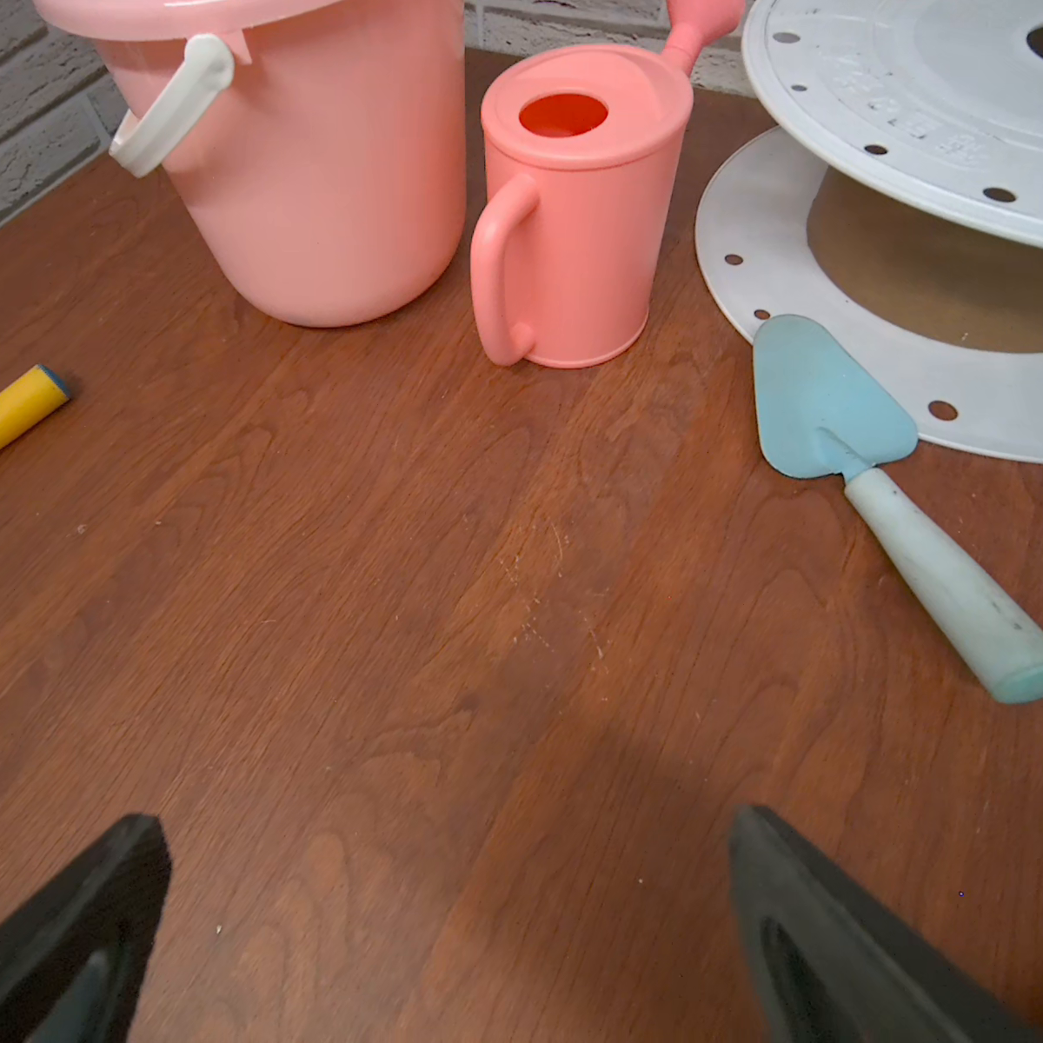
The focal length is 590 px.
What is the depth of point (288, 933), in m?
0.221
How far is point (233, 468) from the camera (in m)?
0.336
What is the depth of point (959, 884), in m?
0.203
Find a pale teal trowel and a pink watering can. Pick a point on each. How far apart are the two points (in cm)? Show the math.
Pale teal trowel: at (833, 425), depth ≈ 29.2 cm
Pink watering can: at (584, 110), depth ≈ 27.3 cm
Offset in the image plane ≈ 18.6 cm
Depth offset = 29.2 − 27.3 = 1.9 cm
Total distance = √(offset in the image plane² + depth offset²) = √(18.6² + 1.9²) = 18.7 cm
